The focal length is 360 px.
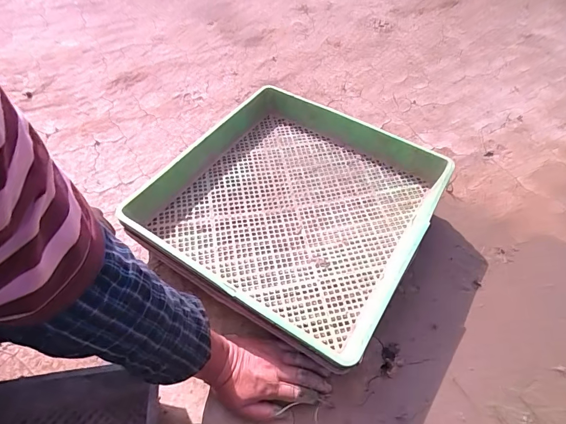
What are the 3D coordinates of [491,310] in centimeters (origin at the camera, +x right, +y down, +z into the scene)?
(35.6, 16.8, 60.5)

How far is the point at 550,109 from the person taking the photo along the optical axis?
0.971 metres

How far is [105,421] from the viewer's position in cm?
48.5

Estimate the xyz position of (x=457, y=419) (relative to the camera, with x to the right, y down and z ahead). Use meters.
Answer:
(0.245, 0.290, 0.497)

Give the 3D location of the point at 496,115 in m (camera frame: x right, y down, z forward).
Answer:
(0.564, -0.254, 0.936)

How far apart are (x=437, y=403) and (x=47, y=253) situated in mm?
520

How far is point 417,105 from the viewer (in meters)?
0.953

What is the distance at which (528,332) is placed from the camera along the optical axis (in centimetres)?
58.6

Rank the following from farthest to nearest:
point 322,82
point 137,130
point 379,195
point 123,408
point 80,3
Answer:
point 80,3, point 322,82, point 137,130, point 379,195, point 123,408

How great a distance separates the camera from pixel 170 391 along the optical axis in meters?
0.511

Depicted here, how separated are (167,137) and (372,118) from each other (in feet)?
1.668

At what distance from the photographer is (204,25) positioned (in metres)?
1.243

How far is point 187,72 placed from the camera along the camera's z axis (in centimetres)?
105.5

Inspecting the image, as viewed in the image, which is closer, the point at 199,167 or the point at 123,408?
the point at 123,408

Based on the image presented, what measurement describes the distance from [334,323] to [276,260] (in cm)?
13.7

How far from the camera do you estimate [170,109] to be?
93.3 cm

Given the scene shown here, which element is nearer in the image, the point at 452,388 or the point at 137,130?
the point at 452,388

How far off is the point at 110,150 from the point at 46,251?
0.649 meters

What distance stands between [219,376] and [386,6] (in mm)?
1296

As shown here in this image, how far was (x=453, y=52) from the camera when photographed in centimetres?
112.8

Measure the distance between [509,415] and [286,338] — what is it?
33.7 cm

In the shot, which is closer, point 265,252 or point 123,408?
point 123,408

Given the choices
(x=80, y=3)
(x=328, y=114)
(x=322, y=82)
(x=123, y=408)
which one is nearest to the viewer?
(x=123, y=408)
